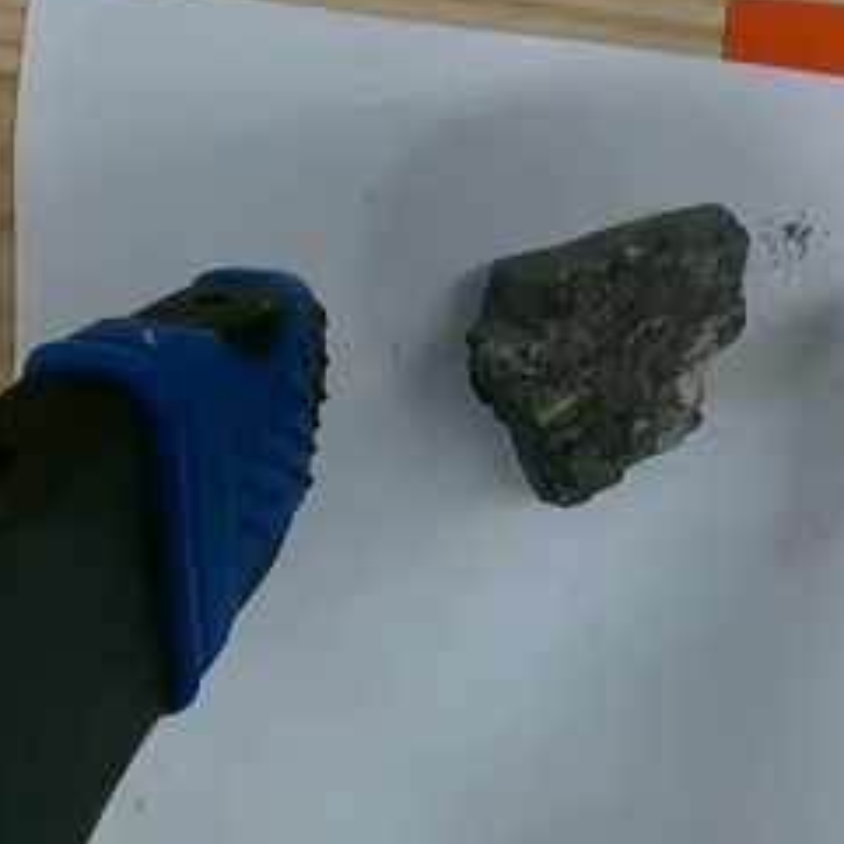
If each half of the frame held a separate inventory, which half's inventory, left or right, would be missing the dark rock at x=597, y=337?
=> left
If each half of the frame held a separate inventory, which half's inventory, left or right, would be missing the dark rock?
=> left
If the arm reached for the image centre instead of the white paper at x=621, y=810, which way would it need to shift to reach the white paper at x=621, y=810, right or left?
=> right
